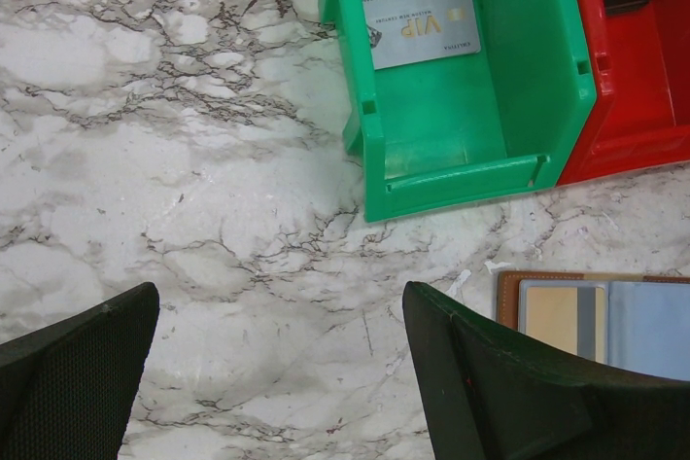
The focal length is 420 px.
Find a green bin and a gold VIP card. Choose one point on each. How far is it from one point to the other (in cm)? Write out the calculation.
Green bin: pixel (465, 125), depth ≈ 28.6 cm
Gold VIP card: pixel (422, 29), depth ≈ 28.3 cm
Difference across the image ≈ 7.1 cm
Depth difference = 28.6 − 28.3 = 0.3 cm
Total distance = √(difference across the image² + depth difference²) = √(7.1² + 0.3²) = 7.1 cm
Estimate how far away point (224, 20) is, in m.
0.29
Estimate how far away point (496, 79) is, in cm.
28.2
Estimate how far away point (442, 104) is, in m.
0.29
